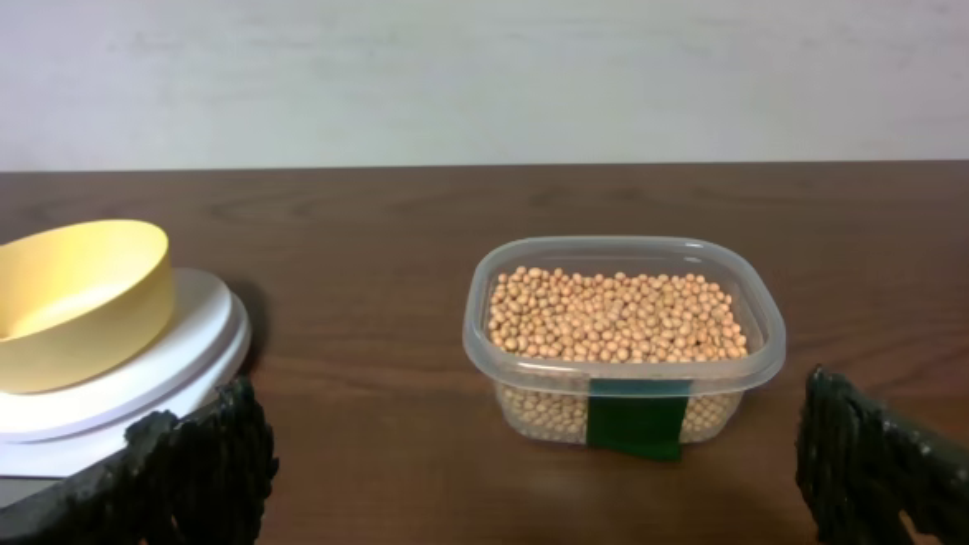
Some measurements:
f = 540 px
What is the remaining forward travel for the fingers to reach the pale yellow bowl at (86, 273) (inches)? Answer in JSON.
Answer:
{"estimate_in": 8.7}
What is the remaining forward travel for the fingers to reach the white scale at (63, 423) (inches)? Answer in JSON.
Answer:
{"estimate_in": 5.1}
How far to the side of the end effector does the white scale lie (inches)? Answer in JSON. Use signs: + is right.
Answer:
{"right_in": -9.0}
